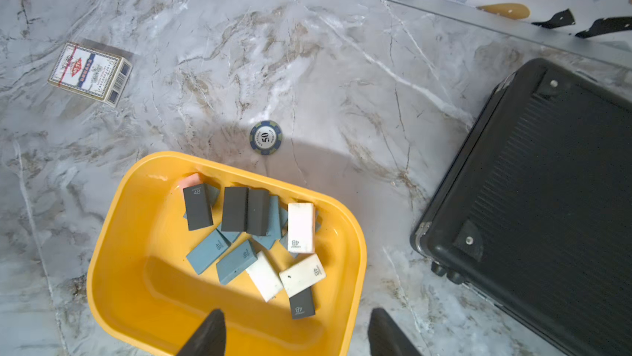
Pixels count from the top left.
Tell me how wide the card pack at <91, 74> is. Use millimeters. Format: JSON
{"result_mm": 57}
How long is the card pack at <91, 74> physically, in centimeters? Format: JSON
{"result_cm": 9.1}
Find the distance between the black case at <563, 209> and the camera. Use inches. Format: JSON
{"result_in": 8.3}
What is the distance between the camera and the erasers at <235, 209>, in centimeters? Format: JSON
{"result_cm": 26.2}
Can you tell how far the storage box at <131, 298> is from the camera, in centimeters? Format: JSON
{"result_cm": 25.9}
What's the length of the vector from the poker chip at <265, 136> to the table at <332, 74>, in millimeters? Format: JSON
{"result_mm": 112}
